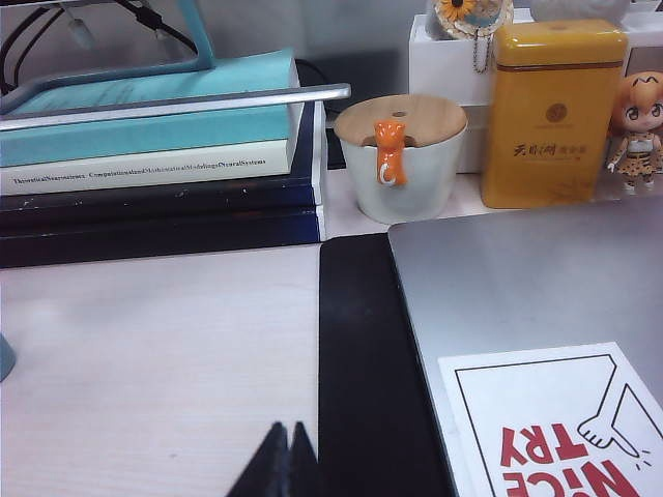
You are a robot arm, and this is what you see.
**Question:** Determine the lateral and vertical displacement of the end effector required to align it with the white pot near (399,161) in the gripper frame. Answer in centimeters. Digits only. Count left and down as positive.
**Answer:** [-4.8, 4.2]

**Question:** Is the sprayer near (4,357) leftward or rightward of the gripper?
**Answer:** left

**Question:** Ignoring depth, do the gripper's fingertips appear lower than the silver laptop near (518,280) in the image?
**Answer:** yes

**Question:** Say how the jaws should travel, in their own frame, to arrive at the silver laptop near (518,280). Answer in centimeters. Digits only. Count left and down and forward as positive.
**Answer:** [-12.0, 9.2, 18.4]

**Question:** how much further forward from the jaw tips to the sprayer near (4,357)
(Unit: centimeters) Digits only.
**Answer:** 14.8

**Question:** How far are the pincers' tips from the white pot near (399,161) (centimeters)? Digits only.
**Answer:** 26.7

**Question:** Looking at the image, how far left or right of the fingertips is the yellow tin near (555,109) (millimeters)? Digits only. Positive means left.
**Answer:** -156

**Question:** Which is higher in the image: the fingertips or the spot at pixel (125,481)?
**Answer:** the fingertips

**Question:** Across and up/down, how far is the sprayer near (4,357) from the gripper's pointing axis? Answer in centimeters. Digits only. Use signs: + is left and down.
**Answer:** [20.1, 13.1]

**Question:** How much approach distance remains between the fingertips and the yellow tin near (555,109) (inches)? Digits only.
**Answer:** 10.8

